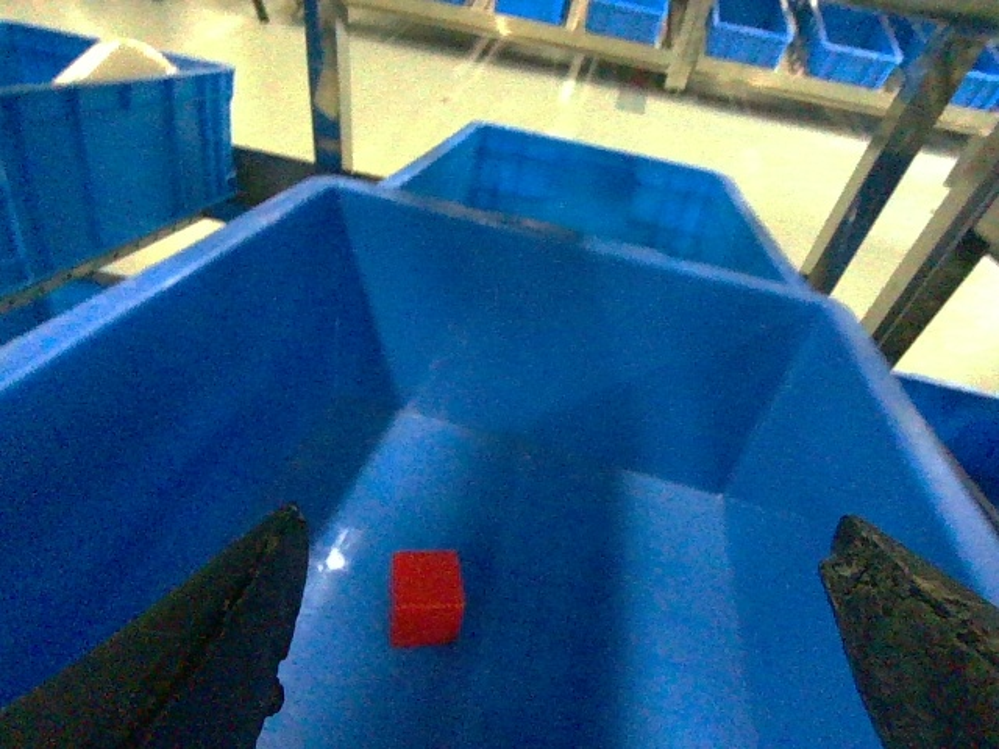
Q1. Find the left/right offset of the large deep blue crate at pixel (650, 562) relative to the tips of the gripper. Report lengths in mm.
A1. It's 79 mm right.

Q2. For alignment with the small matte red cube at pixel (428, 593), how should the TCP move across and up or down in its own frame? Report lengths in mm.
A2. Move the gripper 55 mm left and 182 mm down.

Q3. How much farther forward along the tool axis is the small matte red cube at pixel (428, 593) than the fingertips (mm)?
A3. About 151 mm along the axis.

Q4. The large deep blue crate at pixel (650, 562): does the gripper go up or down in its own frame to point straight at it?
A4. You'd move down.

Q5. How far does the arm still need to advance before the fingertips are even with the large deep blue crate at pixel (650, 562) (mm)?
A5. Roughly 229 mm.

